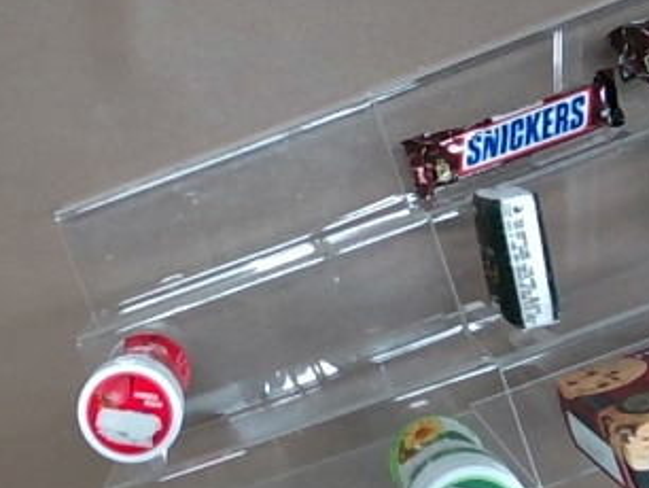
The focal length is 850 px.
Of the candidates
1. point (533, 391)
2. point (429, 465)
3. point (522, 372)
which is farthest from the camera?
point (522, 372)

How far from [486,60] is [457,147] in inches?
4.46

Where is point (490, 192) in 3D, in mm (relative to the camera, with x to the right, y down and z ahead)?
(89, -28, 465)

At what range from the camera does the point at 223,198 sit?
1.867ft

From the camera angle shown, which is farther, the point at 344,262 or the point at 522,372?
the point at 344,262

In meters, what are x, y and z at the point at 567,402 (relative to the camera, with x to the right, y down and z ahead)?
(0.126, 0.083, 0.456)

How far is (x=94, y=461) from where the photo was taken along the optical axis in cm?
59.1

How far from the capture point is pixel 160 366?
16.53 inches

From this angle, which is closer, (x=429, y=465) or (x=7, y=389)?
(x=429, y=465)

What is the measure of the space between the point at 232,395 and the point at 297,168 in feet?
0.542

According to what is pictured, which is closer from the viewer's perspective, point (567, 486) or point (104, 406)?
point (104, 406)

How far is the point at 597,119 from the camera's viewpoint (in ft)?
1.614

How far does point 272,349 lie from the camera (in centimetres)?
58.9

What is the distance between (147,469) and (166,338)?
0.272 feet

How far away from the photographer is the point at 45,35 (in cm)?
55.4

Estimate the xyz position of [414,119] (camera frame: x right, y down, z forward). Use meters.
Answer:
(0.060, -0.083, 0.574)

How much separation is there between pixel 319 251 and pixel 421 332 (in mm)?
92

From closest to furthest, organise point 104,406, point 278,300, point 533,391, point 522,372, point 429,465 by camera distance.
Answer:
point 429,465 → point 104,406 → point 533,391 → point 522,372 → point 278,300

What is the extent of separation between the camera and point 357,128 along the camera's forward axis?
573 mm

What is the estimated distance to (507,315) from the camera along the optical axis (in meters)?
0.474

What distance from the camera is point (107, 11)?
0.555 metres

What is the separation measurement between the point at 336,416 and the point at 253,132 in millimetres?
203

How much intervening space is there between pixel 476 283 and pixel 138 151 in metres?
0.249
